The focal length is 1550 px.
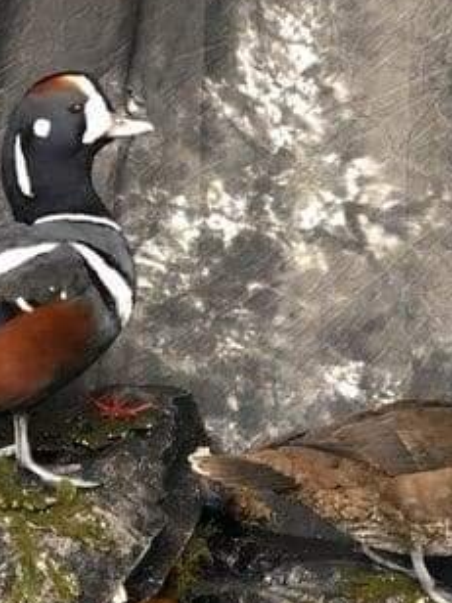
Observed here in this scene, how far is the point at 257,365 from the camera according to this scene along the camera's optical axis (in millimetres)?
1763

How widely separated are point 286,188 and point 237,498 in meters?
0.39

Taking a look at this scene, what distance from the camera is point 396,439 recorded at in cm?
147

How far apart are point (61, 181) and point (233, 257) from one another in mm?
357

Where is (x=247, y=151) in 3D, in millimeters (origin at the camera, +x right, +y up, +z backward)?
(25, 172, -1797)

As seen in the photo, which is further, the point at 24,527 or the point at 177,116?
the point at 177,116

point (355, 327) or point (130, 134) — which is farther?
point (355, 327)

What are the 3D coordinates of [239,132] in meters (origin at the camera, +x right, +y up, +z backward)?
(0.02, 0.19, -1.80)

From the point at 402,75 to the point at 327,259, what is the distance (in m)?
0.24

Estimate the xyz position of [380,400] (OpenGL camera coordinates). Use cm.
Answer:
(18, -11, -177)

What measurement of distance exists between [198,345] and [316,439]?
0.30 m

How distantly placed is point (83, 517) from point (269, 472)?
19 centimetres

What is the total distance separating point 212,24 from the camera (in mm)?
1806

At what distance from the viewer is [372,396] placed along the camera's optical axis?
5.81ft

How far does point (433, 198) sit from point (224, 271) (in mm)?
261

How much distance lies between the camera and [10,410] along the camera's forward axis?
138 centimetres

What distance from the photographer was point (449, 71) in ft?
6.01

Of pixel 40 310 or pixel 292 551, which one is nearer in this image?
pixel 40 310

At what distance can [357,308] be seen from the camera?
5.86ft

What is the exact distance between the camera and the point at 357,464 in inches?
57.5

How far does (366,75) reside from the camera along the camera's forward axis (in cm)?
183
